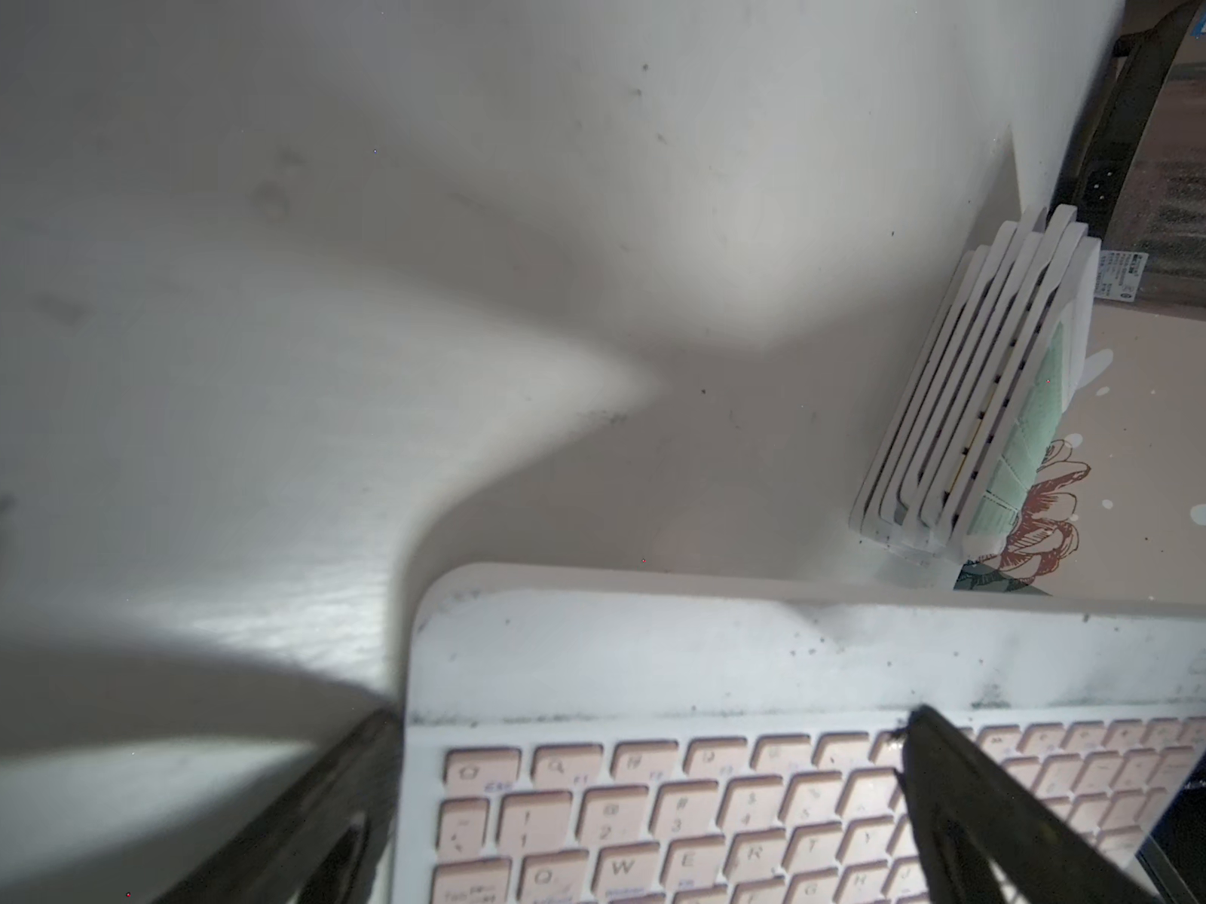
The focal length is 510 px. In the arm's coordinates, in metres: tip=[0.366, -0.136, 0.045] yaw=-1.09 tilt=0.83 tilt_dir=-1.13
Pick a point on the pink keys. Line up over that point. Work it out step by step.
Pink keys: at (632, 829)
Spot straight below the gripper: (638, 720)
Error right in the image ≈ -0.004 m
Error up in the image ≈ -0.027 m
Image right, in the arm's axes = (cos(yaw), sin(yaw)) = (cos(-1.09), sin(-1.09)) = (0.462, -0.887)
Image up, in the arm's axes = (-sin(yaw), cos(yaw)) = (0.887, 0.462)
Move = error right · image right + error up · image up = -0.004 · (0.462, -0.887) + (-0.027) · (0.887, 0.462) = (-0.026, -0.009) m
New position = tip + move = (0.366, -0.136) + (-0.026, -0.009) = (0.340, -0.145) m
Length of the move = √((-0.026)² + (-0.009)²) = 0.028 m
Lined up before moving (within 0.02 m)? 0.028 ≥ 0.02, so no
